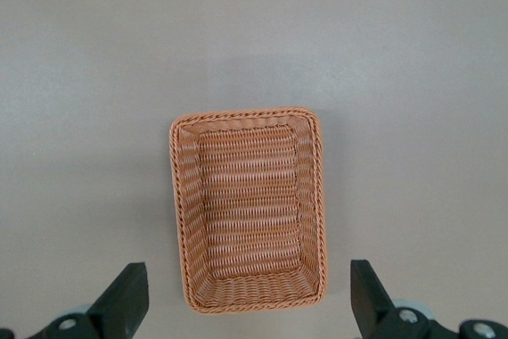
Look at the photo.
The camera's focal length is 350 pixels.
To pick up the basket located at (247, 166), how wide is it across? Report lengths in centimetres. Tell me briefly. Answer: Looks like 24.1 cm.
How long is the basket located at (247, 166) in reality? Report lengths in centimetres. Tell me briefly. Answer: Looks like 33.8 cm.
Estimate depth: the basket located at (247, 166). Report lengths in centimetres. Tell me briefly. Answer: It's about 62.0 cm away.
